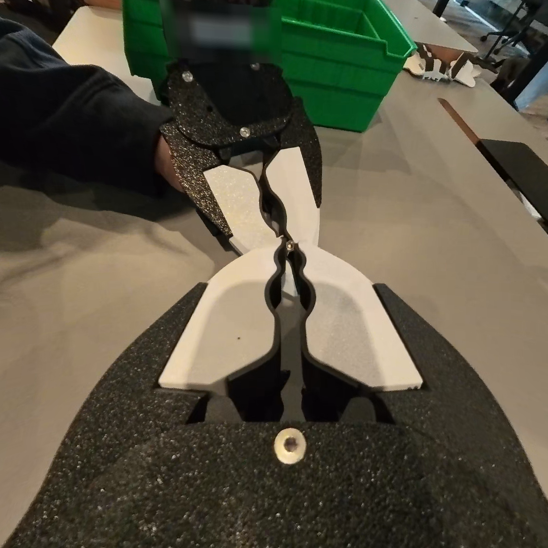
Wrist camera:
more distant: pixel <7, 415> or pixel <396, 350> ... pixel <7, 415>
closer to camera (pixel <237, 296> vs pixel <483, 138>) ... pixel <237, 296>
proximity winner pixel <133, 8> vs pixel <117, 59> ... pixel <133, 8>
camera range to pixel <536, 203> ... 0.325 metres
line length pixel <536, 203> to pixel <396, 350> ... 0.423 metres
direct distance pixel <7, 415>–pixel <117, 59> ... 0.412 metres
